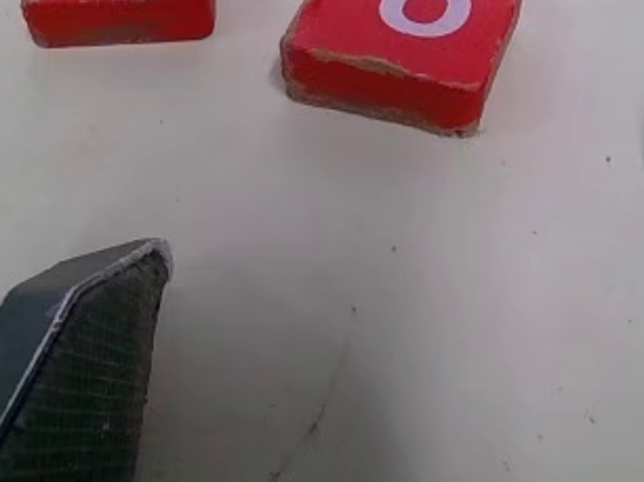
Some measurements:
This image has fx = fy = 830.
The surface at <520, 466> lies at roughly 9.6 cm from the camera.
Looking through the camera, the surface at <533, 386> is about 10.1 cm away.
Looking through the camera, the surface at <203, 302> is about 10.9 cm away.
In this image, the depth of the surface at <552, 476> is roughly 9.5 cm.
Relative to the camera, the surface at <468, 148> sits at a depth of 12.2 cm.
The distance between the lens and the surface at <360, 419> is 9.9 cm.
